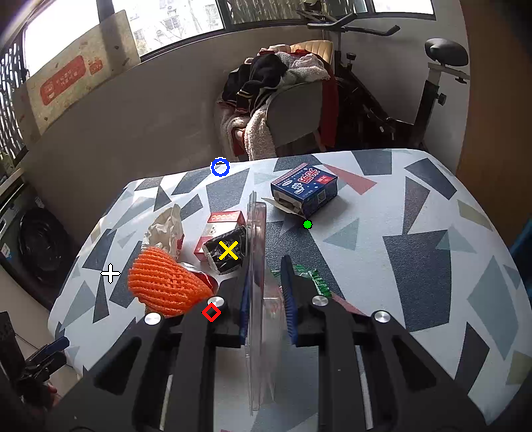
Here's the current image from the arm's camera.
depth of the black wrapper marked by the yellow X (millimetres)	263
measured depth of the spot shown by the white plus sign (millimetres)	320
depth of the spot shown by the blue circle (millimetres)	530
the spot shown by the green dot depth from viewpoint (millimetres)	310
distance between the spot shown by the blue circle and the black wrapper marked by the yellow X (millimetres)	326
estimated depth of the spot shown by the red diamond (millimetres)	71
